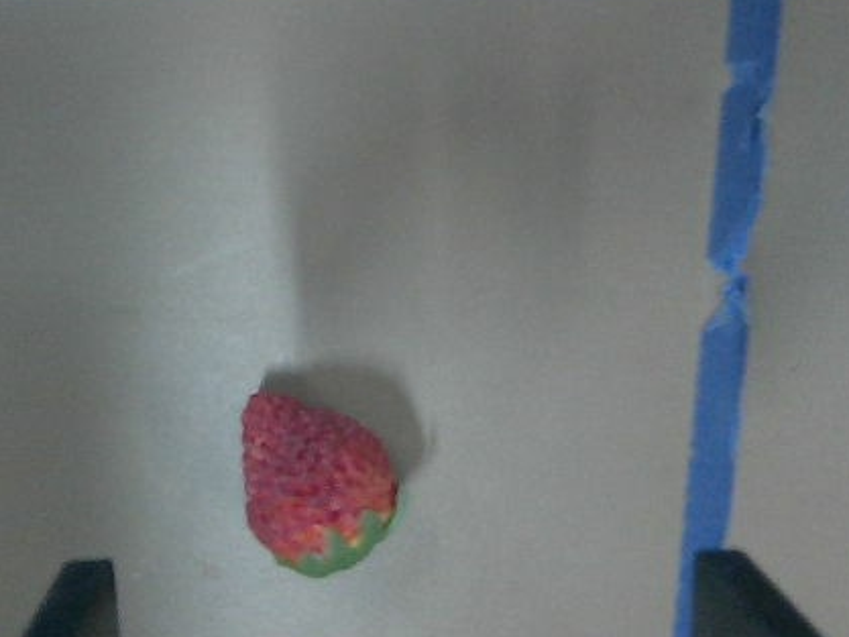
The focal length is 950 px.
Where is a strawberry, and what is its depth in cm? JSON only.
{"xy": [316, 469], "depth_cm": 18.5}
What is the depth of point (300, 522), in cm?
18.2
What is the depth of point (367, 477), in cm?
18.7
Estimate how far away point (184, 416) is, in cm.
21.0
